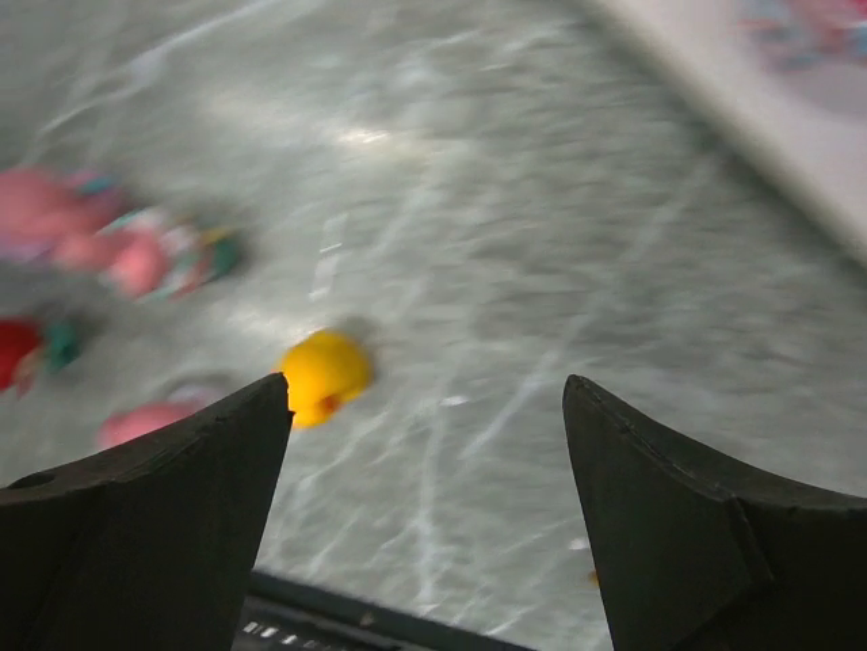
Input: Is it a move to the right to line the TCP up with the pink toy located at (137, 419)?
Output: no
Input: how much further does the gripper need to advance to be level with the pink toy located at (137, 419)
Output: 44 mm
